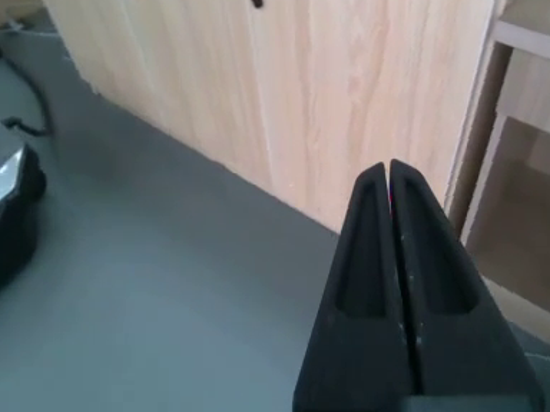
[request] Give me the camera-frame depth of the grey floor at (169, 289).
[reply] I'd estimate 112.5 centimeters.
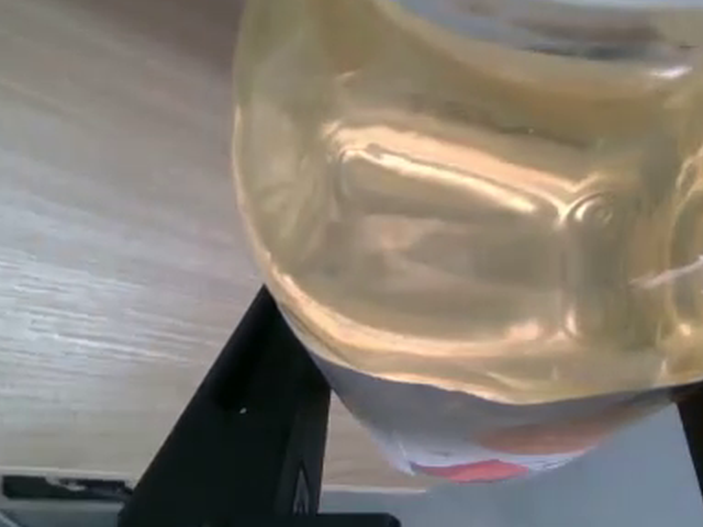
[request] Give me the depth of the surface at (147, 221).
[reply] I'd estimate 40.0 centimeters.
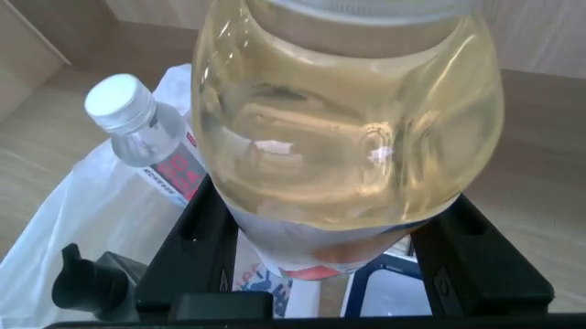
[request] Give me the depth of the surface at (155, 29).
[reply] I'd estimate 55.3 centimeters.
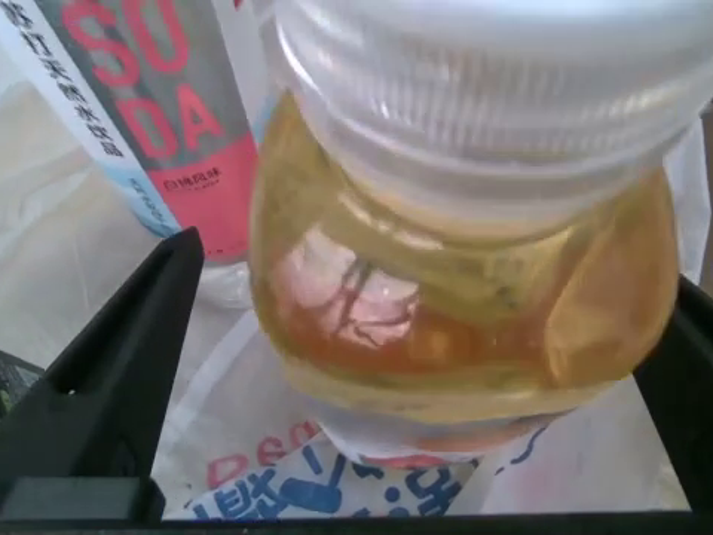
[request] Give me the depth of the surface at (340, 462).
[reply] I'd estimate 17.7 centimeters.
